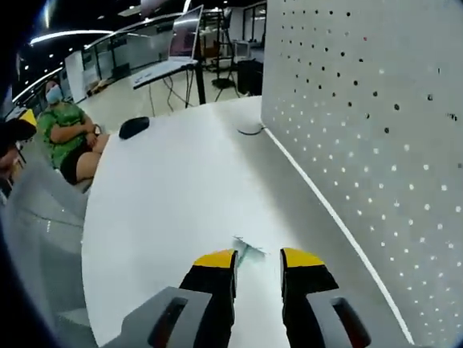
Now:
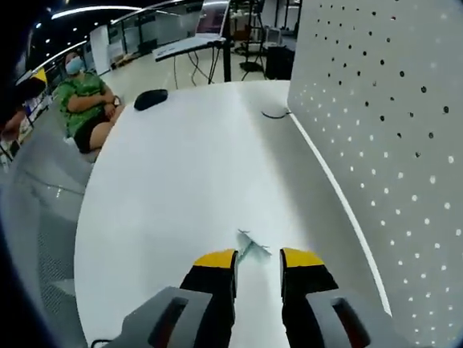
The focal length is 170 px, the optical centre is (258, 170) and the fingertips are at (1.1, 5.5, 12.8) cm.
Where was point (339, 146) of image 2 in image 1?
[311, 153]
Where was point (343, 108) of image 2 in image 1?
[310, 119]
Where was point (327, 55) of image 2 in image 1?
[291, 73]
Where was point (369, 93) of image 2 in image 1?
[331, 103]
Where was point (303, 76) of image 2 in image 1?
[272, 92]
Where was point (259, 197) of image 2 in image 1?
[247, 207]
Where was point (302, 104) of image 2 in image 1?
[274, 119]
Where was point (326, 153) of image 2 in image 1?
[302, 161]
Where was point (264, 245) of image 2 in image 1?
[260, 247]
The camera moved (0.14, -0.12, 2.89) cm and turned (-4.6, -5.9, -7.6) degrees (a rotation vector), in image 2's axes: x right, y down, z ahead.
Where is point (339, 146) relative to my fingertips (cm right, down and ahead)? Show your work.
Same point in image 1: (311, 153)
Lens distortion: small
Corrected for the turn = (311, 153) rotated by (4.6, 5.9, 7.6) degrees = (334, 147)
Parallax in x = 334 - 339 = -5 px, too small to triangulate
Depth by eye ≈ 20.7 cm
Right of the camera ≈ 10.8 cm
Down from the camera ≈ -3.2 cm
Offset = (right, down, depth) - fingertips = (10.8, -3.2, 20.7) - (1.1, 5.5, 12.8) = (9.7, -8.7, 7.9) cm
If I closed now, would that point be between the fingertips? no
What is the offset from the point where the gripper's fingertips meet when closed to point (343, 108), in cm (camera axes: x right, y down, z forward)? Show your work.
Same point in image 1: (310, 119)
Lens distortion: too large to triangulate
Depth by eye ≈ 18.5 cm
Right of the camera ≈ 10.6 cm
Down from the camera ≈ -7.8 cm
Offset = (right, down, depth) - fingertips = (10.6, -7.8, 18.5) - (1.1, 5.5, 12.8) = (9.5, -13.3, 5.7) cm
If I closed now, would that point be between the fingertips? no
